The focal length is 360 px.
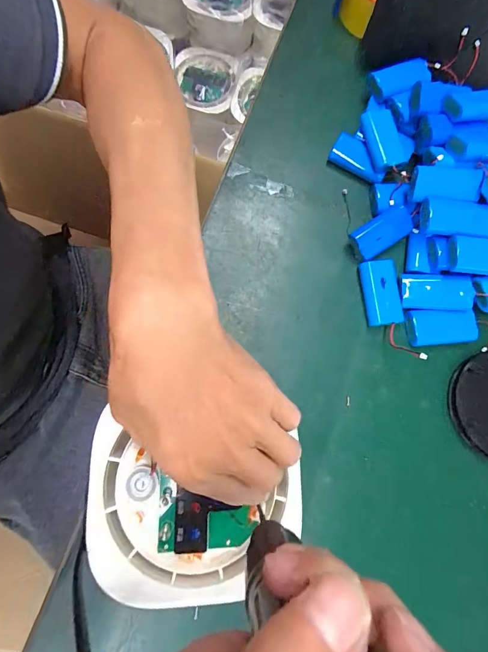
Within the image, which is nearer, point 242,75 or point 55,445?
point 55,445

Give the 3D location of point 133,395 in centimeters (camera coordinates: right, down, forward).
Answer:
(-5.4, 3.3, 18.5)

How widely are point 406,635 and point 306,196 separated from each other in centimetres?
36.2

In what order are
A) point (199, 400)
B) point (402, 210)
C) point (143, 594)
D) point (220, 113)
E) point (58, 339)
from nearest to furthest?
point (199, 400) < point (143, 594) < point (402, 210) < point (58, 339) < point (220, 113)

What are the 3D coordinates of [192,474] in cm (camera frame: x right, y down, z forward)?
(-2.7, 7.6, 20.1)

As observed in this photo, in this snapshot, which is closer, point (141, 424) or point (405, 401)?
point (141, 424)

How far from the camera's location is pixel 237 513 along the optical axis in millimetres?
261

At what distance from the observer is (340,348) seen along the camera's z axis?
1.221 ft

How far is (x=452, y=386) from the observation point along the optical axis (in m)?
0.371

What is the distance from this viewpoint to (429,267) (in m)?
0.367

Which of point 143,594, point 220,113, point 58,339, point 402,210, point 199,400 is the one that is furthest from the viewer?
point 220,113

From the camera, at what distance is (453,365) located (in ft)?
1.221

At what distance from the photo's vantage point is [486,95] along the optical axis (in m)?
0.341

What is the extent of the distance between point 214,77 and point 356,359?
0.580m

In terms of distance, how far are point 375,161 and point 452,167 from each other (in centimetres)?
7.7

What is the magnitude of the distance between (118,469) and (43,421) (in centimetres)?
29.2

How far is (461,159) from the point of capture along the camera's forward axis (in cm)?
33.6

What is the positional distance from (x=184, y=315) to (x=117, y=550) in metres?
0.172

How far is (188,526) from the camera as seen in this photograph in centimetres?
25.5

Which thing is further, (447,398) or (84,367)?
(84,367)

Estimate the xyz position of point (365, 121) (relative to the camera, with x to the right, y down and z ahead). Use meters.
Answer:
(0.136, -0.229, 0.370)

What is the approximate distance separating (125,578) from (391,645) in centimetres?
19.7

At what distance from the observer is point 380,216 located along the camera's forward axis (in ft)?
1.199
